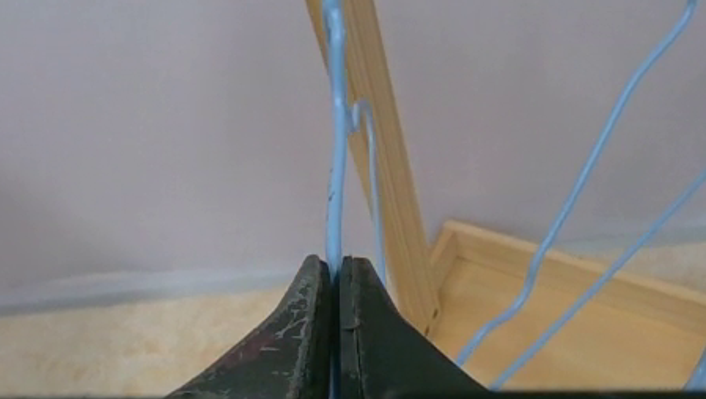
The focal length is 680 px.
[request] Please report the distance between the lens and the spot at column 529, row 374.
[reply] approx. 67.7 cm
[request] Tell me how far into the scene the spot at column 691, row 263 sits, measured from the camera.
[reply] approx. 73.8 cm
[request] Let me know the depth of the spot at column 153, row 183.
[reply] approx. 73.5 cm
